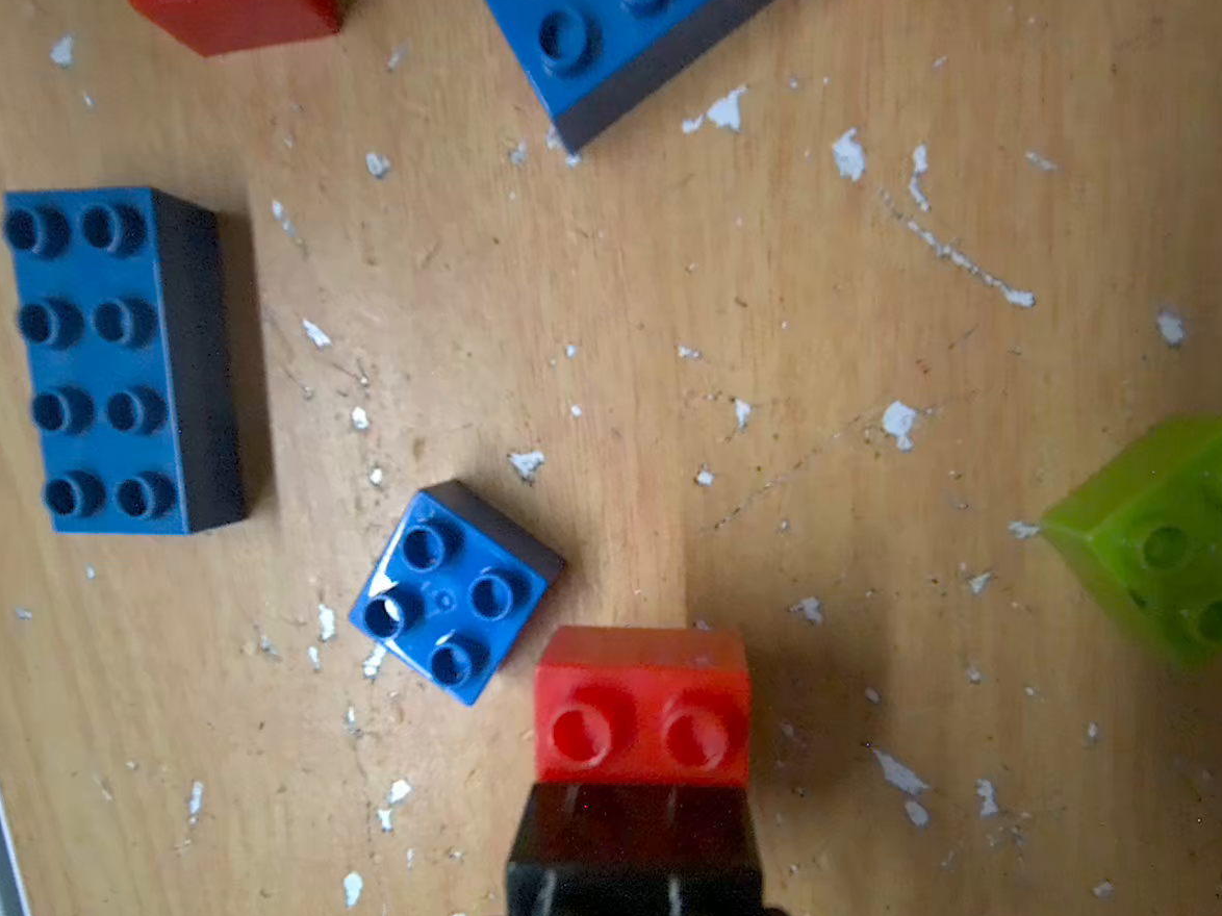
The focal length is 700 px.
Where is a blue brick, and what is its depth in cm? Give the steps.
Pixel: (454, 593)
Endpoints: (388, 543), (521, 634)
Apparent size = sqrt((521 - 388)^2 + (634 - 543)^2) = 161 px
True size: about 3.1 cm
Depth = focal length * true size / apparent size = 700 * 3.1 / 161 = 13.5 cm
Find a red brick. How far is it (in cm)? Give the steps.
Pixel: (638, 713)
Endpoints: (534, 703), (751, 710)
Apparent size = sqrt((751 - 534)^2 + (710 - 703)^2) = 217 px
True size: about 3.1 cm
Depth = focal length * true size / apparent size = 700 * 3.1 / 217 = 10.0 cm
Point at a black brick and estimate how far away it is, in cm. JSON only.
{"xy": [633, 857], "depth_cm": 8.5}
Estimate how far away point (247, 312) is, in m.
0.153
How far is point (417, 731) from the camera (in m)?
0.168
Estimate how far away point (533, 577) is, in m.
0.138
